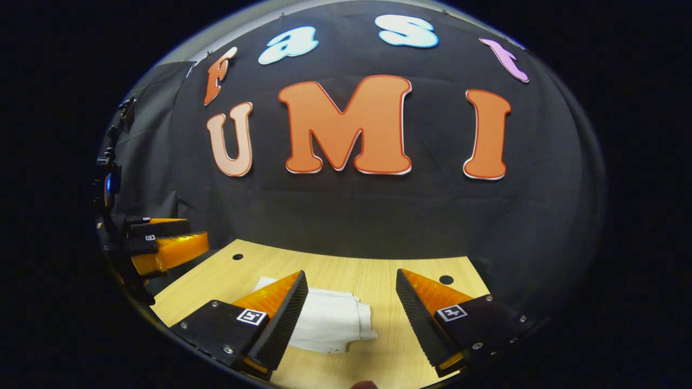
### Of the folded trousers at x=332, y=321 and the wooden table at x=388, y=273, which one is farther from the camera? Tell me briefly.
The wooden table is deeper.

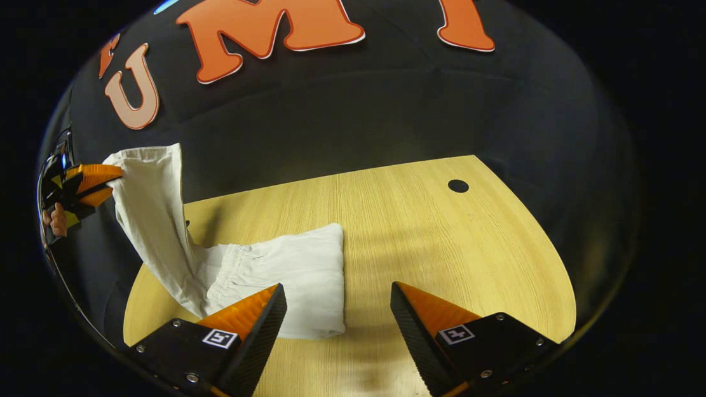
### Of the wooden table at x=433, y=246 and pixel x=469, y=295, which one is farther from the camera? Tell me briefly.
The wooden table at x=433, y=246 is deeper.

